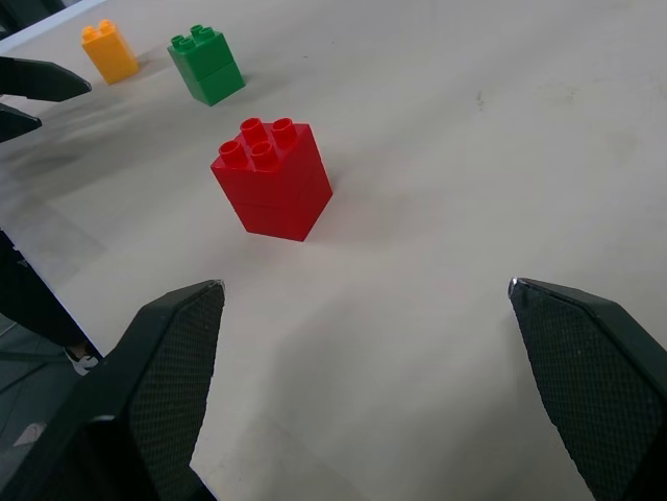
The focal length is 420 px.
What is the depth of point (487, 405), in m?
0.103
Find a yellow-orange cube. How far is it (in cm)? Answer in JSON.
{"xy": [107, 49], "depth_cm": 34.8}
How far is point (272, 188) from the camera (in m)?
0.150
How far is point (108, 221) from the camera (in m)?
0.215
